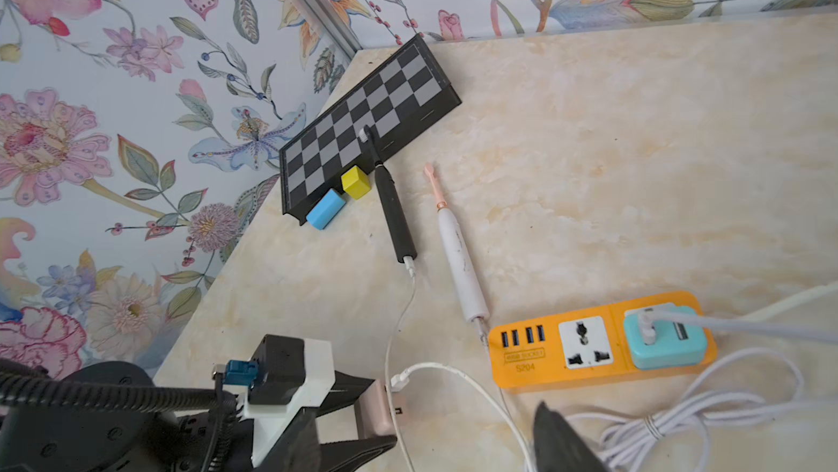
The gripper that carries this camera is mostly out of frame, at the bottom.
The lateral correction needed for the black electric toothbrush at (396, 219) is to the left.
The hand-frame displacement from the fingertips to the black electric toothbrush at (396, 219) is 4 cm to the left, 10 cm down and 35 cm forward.
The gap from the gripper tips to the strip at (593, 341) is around 22 cm.
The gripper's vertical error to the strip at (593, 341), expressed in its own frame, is 11 cm down.
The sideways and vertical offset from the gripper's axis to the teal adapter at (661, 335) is 15 cm to the right and 7 cm down.
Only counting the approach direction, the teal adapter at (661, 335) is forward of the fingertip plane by 12 cm.
